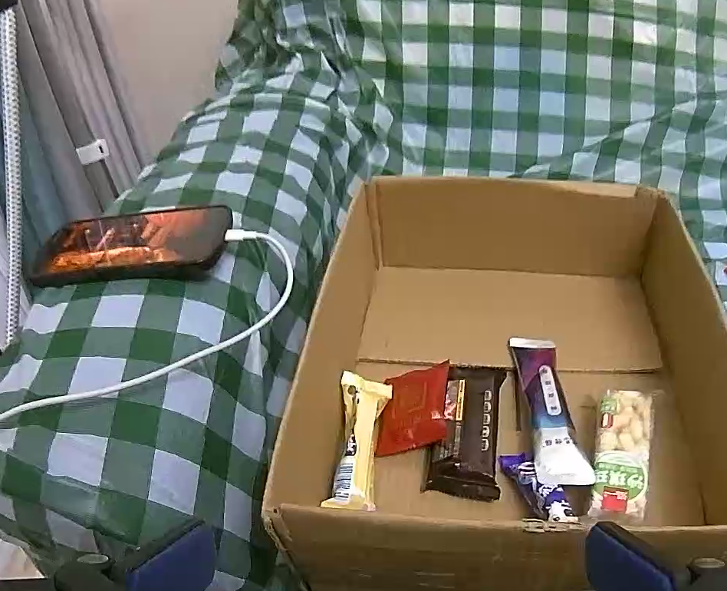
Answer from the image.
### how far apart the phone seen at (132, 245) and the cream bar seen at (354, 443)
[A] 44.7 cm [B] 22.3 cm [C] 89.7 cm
B

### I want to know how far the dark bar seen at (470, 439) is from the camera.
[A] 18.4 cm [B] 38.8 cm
B

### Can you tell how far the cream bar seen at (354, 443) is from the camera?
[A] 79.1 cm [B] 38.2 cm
B

